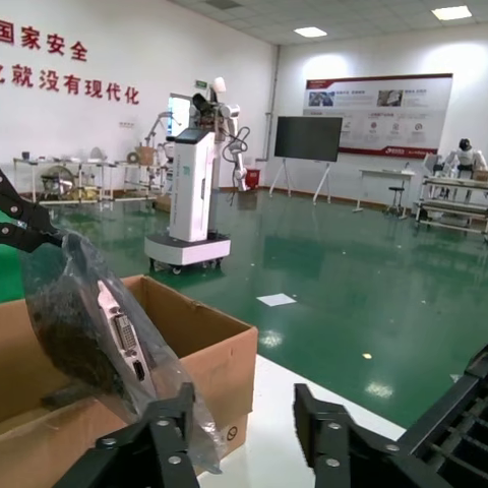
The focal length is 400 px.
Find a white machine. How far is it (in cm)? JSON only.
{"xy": [215, 137], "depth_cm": 337.1}
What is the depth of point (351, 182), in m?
7.49
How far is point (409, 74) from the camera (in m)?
6.66
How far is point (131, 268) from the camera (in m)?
3.47
